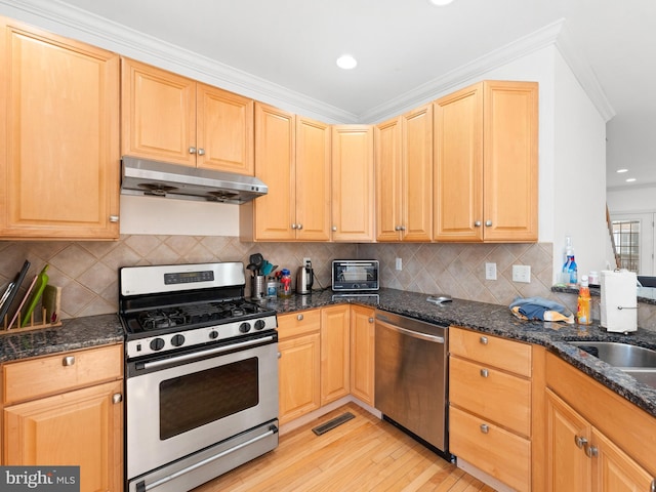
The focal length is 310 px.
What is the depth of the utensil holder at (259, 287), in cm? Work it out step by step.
Edge pixels: (258, 274), (258, 300)
Actual size: about 20.7 cm
Size in the image = 300 - 274 = 26 px
Depth = focal length * actual size / size in the image = 310 * 20.7 / 26 = 246.8 cm
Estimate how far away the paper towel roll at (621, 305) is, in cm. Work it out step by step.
Edge pixels: (621, 269), (621, 333)
Actual size: about 31.7 cm
Size in the image = 333 - 269 = 64 px
Depth = focal length * actual size / size in the image = 310 * 31.7 / 64 = 153.5 cm
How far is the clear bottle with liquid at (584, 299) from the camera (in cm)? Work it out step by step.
Edge pixels: (583, 275), (583, 324)
Actual size: about 27.3 cm
Size in the image = 324 - 275 = 49 px
Depth = focal length * actual size / size in the image = 310 * 27.3 / 49 = 172.7 cm
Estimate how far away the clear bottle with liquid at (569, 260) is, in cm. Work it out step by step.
Edge pixels: (569, 236), (569, 285)
Actual size: about 31.5 cm
Size in the image = 285 - 236 = 49 px
Depth = focal length * actual size / size in the image = 310 * 31.5 / 49 = 199.3 cm
